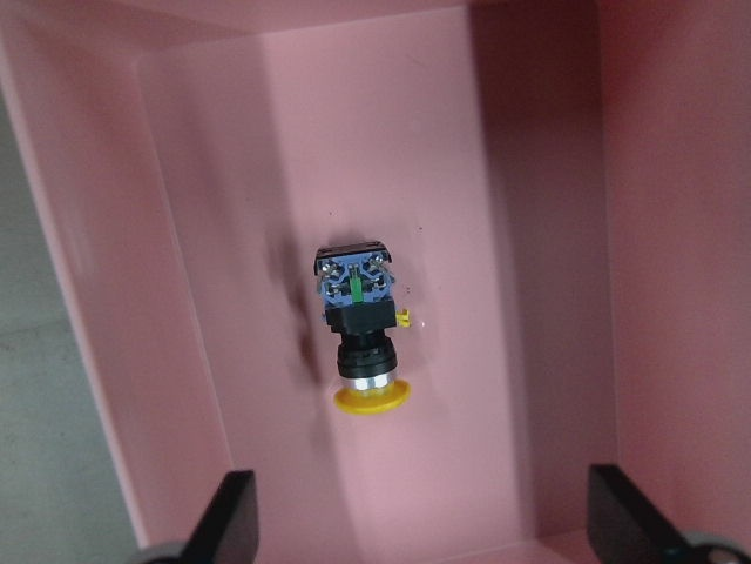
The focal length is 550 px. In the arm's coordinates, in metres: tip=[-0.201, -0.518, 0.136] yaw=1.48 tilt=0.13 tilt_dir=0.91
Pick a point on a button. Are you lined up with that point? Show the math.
Button: at (360, 330)
Going straight down, the gripper lands at: (381, 371)
Offset right in the image ≈ -0.009 m
Offset up in the image ≈ 0.020 m
Image right, in the arm's axes = (cos(yaw), sin(yaw)) = (cos(1.48), sin(1.48)) = (0.091, 0.996)
Image up, in the arm's axes = (-sin(yaw), cos(yaw)) = (-0.996, 0.091)
Move = offset right × image right + offset up × image up = -0.009 × (0.091, 0.996) + 0.020 × (-0.996, 0.091) = (-0.021, -0.007) m
Target = tip + move = (-0.201, -0.518) + (-0.021, -0.007) = (-0.222, -0.525) m
Length of the move = √((-0.021)² + (-0.007)²) = 0.022 m
Lined up (within 0.02 m)? 0.022 ≥ 0.02, so no
